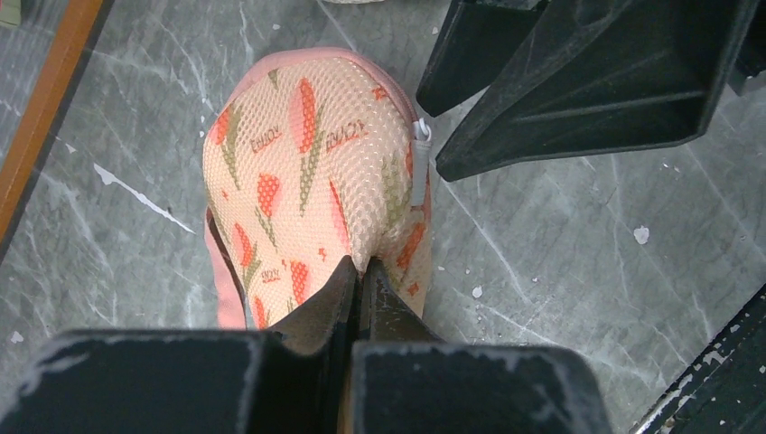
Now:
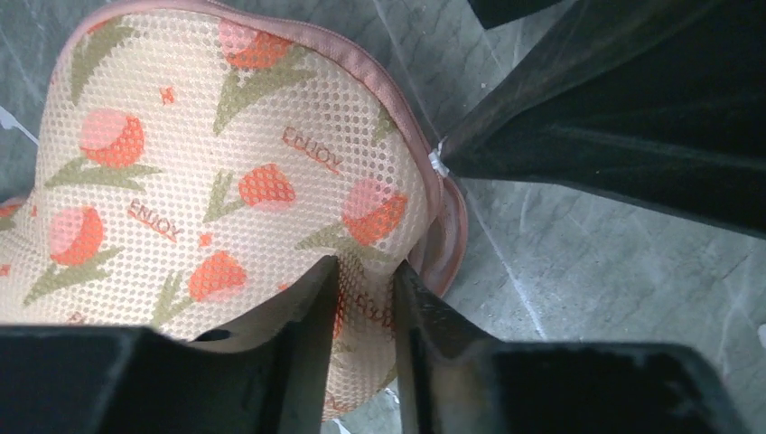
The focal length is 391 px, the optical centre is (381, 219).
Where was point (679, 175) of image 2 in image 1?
moved
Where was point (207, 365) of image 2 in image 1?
on the gripper
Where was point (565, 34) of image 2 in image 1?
moved
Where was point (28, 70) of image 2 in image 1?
[124, 140]
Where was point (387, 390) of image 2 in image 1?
hidden
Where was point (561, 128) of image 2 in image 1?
moved
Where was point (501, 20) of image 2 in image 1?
moved
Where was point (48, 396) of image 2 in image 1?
on the gripper
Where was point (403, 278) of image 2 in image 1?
on the gripper
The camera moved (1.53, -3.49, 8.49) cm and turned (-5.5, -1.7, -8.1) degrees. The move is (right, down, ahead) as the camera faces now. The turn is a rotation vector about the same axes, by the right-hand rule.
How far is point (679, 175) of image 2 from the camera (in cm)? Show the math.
In image 1: it moved, so can't triangulate
Depth by eye ~ 7.7 cm
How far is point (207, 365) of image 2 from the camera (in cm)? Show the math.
In image 1: it moves with the camera, so can't triangulate
Depth by eye ~ 4.3 cm
